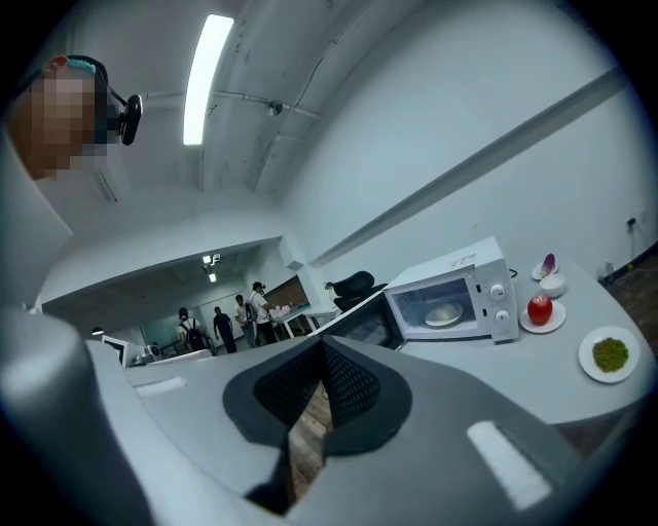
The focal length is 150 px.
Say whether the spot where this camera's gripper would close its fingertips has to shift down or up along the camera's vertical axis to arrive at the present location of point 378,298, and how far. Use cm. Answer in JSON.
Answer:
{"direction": "down", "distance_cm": 9.1}

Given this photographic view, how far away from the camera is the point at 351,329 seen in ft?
1.644

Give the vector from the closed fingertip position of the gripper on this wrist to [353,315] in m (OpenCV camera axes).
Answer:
(0.097, 0.135, 0.405)

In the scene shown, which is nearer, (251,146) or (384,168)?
(384,168)

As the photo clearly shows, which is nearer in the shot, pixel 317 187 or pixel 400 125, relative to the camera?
pixel 400 125

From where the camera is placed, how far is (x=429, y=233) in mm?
1330

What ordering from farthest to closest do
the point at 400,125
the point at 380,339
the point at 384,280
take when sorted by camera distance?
the point at 384,280, the point at 400,125, the point at 380,339

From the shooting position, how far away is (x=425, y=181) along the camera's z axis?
1.103 m

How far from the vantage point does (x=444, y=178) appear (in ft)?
3.528

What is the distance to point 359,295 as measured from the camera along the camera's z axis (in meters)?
1.044

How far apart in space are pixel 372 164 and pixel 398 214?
577mm

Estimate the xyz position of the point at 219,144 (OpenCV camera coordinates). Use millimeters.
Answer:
(-1482, -1616, 1577)

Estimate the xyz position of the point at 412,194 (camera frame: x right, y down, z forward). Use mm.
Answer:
(771, -599, 1226)

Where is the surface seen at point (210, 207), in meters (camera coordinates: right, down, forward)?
(-1.935, -0.901, 2.140)

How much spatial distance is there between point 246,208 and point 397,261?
2586mm

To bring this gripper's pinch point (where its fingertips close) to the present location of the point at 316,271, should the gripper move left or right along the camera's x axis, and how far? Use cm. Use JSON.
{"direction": "left", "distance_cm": 18.7}

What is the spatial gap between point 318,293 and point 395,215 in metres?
1.766

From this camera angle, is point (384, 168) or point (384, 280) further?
point (384, 280)

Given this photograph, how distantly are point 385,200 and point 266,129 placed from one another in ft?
6.285

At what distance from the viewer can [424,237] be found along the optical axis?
4.521ft

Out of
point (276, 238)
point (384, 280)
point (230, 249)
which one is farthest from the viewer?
point (276, 238)

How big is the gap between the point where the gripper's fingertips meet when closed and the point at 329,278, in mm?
2550

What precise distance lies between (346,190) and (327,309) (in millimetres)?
1492

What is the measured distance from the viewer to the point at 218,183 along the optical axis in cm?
225.1

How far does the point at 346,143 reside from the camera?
151.6cm

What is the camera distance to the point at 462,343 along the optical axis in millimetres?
380

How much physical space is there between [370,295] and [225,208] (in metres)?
2.657
